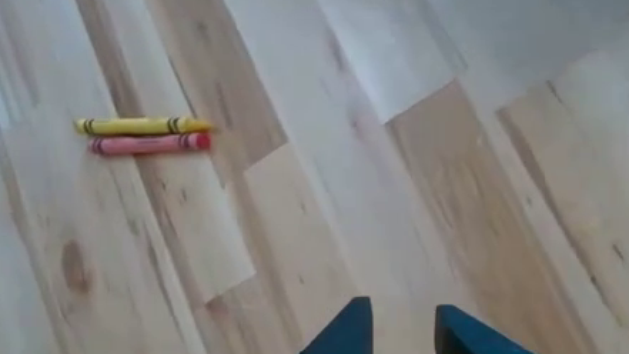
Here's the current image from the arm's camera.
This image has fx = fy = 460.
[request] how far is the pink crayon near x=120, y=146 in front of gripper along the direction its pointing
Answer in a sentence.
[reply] The axial distance from the jaws to the pink crayon near x=120, y=146 is 161 millimetres.
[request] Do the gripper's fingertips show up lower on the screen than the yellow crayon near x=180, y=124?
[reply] Yes.
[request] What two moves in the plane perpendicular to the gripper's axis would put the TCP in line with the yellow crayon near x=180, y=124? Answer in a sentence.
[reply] To center the yellow crayon near x=180, y=124 on the tool axis, the gripper moves 110 millimetres left and 28 millimetres up.
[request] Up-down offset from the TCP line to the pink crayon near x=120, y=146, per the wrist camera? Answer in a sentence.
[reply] Measured in the wrist cam image, the pink crayon near x=120, y=146's vertical distance from the end effector's aim line is 15 millimetres up.
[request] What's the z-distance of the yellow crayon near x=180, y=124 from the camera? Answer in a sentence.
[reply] The yellow crayon near x=180, y=124 has a depth from the camera of 240 millimetres.
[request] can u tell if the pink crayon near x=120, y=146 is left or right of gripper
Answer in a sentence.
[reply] From the hand's current position, the pink crayon near x=120, y=146 is to the left.
